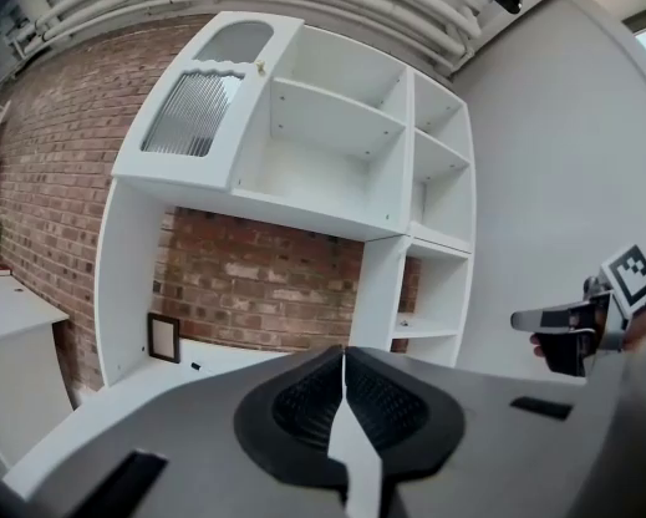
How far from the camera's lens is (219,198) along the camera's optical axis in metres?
0.389

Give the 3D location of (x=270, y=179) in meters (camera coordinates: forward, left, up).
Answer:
(0.598, 0.179, 0.264)

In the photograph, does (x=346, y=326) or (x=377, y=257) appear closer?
(x=377, y=257)

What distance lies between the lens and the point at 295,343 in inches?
27.07

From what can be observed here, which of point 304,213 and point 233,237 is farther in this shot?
point 233,237

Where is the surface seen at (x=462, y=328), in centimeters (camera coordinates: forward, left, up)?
(48.5, -43.8, -22.5)

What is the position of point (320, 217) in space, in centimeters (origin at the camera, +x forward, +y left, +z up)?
(42.3, 0.6, 9.5)

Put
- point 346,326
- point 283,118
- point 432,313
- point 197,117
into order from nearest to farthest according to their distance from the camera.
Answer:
point 197,117 < point 283,118 < point 432,313 < point 346,326

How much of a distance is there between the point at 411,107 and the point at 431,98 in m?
0.258

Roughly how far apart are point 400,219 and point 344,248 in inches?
12.39

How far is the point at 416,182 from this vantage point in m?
0.720

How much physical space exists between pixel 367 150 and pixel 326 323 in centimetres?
66.4

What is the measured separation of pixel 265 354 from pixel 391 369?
0.621 meters

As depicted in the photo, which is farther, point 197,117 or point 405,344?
point 405,344

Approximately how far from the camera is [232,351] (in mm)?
566

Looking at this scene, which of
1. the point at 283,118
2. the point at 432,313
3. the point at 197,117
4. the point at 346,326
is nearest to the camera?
the point at 197,117

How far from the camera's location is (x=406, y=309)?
768 millimetres

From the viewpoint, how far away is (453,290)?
20.95 inches

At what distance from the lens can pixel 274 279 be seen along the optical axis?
26.44 inches

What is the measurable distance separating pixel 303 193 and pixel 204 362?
66.2 centimetres

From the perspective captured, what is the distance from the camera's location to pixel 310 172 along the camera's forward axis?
629 mm

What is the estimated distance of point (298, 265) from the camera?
0.687m

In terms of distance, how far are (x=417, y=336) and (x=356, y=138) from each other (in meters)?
0.639
